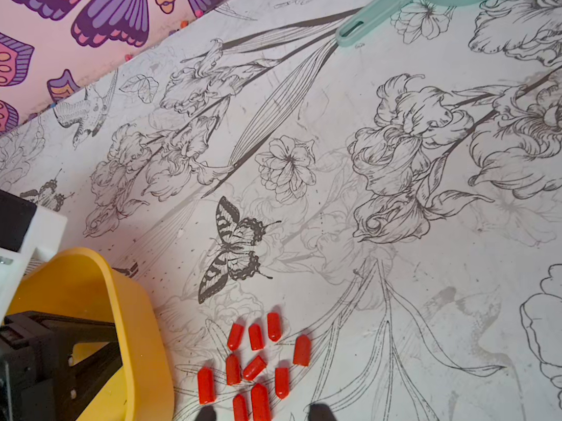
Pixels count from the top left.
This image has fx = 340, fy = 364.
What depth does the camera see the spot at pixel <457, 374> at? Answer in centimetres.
Approximately 21.1 cm.

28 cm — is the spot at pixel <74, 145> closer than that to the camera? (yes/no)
No.

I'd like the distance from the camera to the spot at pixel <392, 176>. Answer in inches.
Approximately 10.8 in.

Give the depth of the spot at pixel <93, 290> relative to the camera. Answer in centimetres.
Approximately 28.7 cm.

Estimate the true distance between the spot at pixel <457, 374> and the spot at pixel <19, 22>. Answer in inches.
Approximately 22.5 in.

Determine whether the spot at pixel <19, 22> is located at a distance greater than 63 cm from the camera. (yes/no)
No.

